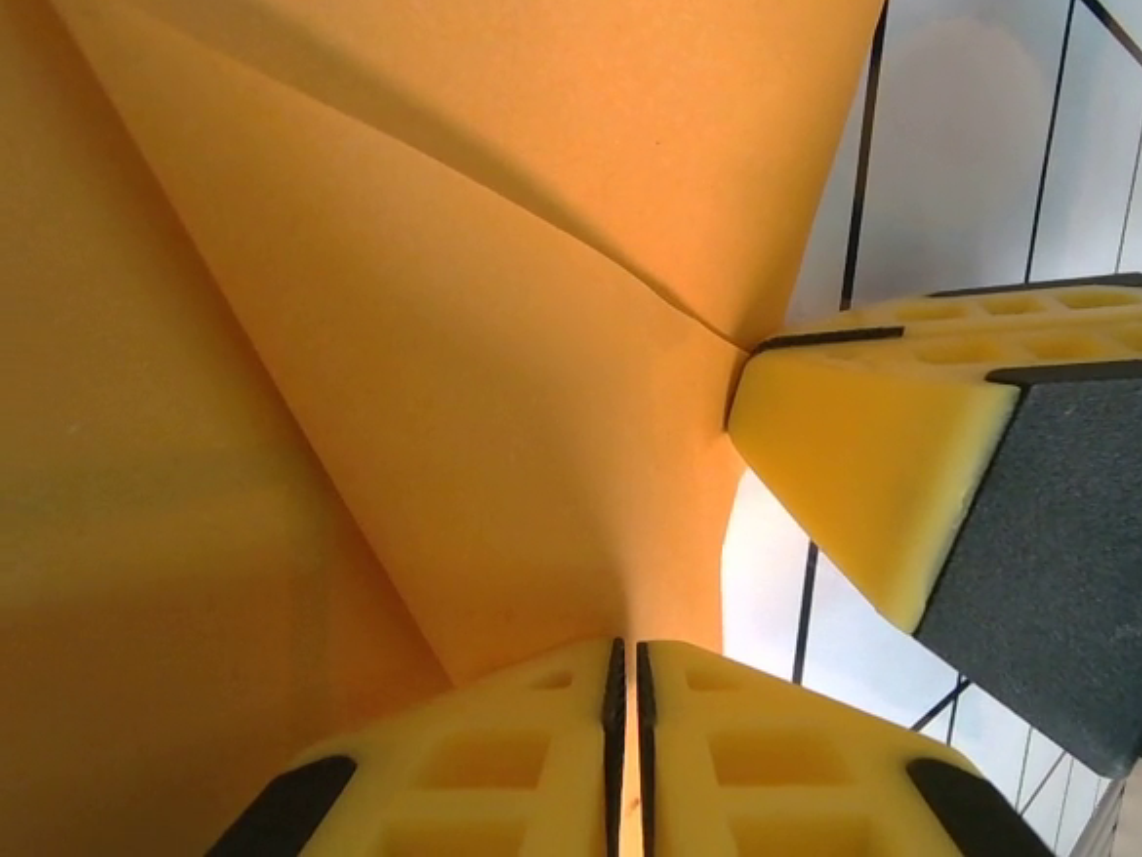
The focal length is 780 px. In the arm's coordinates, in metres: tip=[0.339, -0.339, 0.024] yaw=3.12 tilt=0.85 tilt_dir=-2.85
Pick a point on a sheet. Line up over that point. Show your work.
Sheet: pixel (490, 311)
Spot straight below the gripper: (574, 643)
Offset right in the image ≈ -0.011 m
Offset up in the image ≈ 0.045 m
Image right, in the arm's axes = (cos(yaw), sin(yaw)) = (cos(3.12), sin(3.12)) = (-1.000, 0.022)
Image up, in the arm's axes = (-sin(yaw), cos(yaw)) = (-0.022, -1.000)
Move = offset right · image right + offset up · image up = -0.011 · (-1.000, 0.022) + 0.045 · (-0.022, -1.000) = (0.010, -0.045) m
Goal = tip + move = (0.339, -0.339) + (0.010, -0.045) = (0.349, -0.384) m
Length of the move = √(0.010² + (-0.045)²) = 0.046 m
Lined up before the move (within 0.02 m)? 0.046 ≥ 0.02, so no
